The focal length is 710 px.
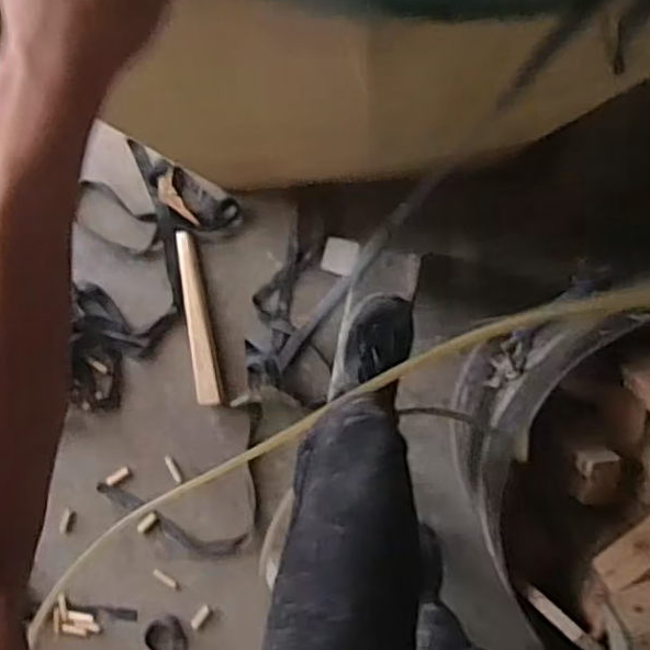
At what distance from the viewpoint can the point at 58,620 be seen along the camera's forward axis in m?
1.452

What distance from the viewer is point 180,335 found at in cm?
133.6

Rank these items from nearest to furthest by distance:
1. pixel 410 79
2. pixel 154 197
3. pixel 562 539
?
pixel 410 79 → pixel 562 539 → pixel 154 197

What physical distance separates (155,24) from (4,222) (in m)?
0.112

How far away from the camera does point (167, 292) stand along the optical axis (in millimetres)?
1320

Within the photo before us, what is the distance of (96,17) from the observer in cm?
28.7

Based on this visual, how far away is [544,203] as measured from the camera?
1084mm

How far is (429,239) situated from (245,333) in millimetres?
383

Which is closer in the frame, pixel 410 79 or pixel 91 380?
pixel 410 79

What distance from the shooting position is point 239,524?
140.2 cm

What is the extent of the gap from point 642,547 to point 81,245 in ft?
3.419

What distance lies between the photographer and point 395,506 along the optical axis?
606 mm

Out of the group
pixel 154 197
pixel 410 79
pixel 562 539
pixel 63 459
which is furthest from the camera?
pixel 63 459

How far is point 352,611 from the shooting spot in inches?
21.80

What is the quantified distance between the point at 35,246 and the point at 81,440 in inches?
46.19

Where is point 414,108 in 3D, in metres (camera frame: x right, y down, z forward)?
(0.115, -0.282, 0.908)

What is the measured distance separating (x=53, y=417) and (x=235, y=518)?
113.2cm

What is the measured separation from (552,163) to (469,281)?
0.285 metres

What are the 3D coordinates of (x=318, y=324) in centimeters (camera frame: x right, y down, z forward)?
(-1.3, -0.4, 131.7)

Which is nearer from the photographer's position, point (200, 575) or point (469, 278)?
point (469, 278)

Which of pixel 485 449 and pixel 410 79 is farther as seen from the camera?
pixel 485 449

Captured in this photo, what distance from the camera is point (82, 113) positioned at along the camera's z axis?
0.982ft

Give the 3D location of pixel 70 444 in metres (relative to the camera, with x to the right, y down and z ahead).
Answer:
(-0.501, 0.231, 1.379)
